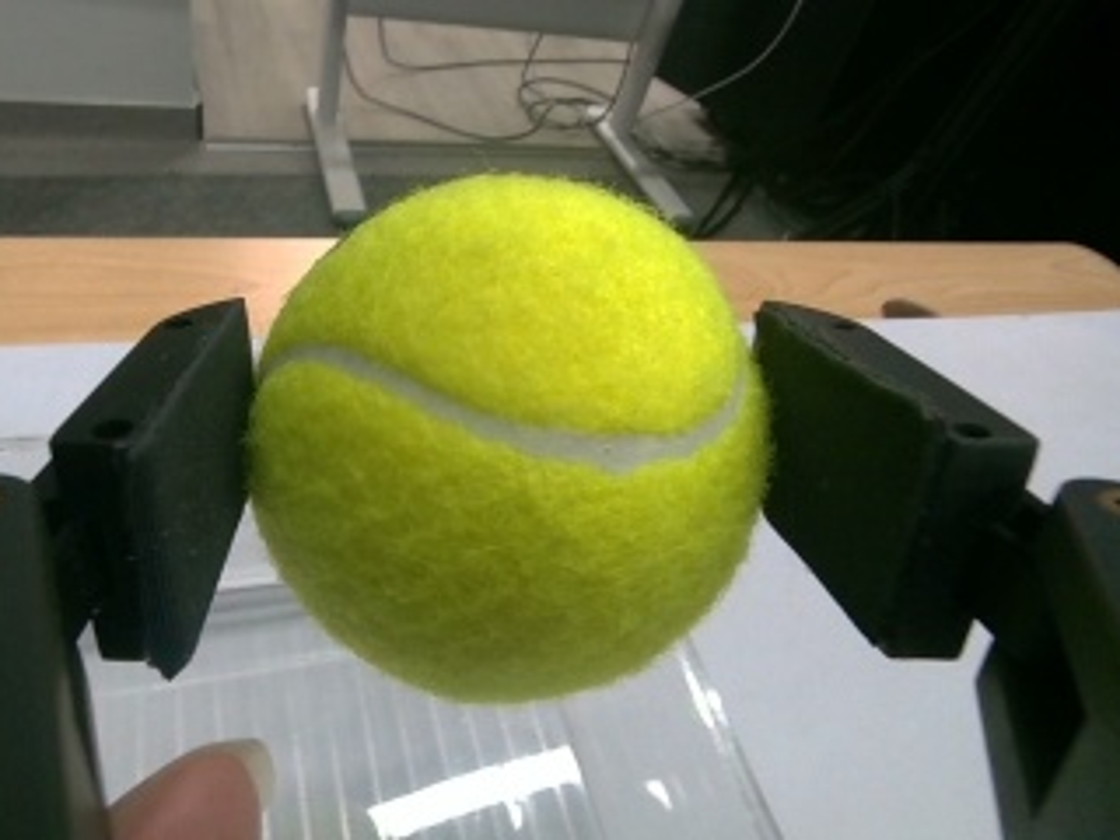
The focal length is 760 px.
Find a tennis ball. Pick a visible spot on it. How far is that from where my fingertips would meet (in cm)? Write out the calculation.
Where the fingertips would meet: at (485, 387), depth ≈ 10.8 cm
Tennis ball: at (509, 446), depth ≈ 6.5 cm
Ahead = object depth - fingertip depth = 6.5 - 10.8 = -4.3 cm
Right of the fingertips ≈ 0.0 cm
Down from the fingertips ≈ 0.7 cm
Distance = sqrt(ahead^2 + right^2 + down^2) = sqrt((-4.3)^2 + 0.0^2 + 0.7^2) = 4.4 cm
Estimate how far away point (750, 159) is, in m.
2.01
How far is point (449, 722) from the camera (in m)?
0.23
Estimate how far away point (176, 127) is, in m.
1.71
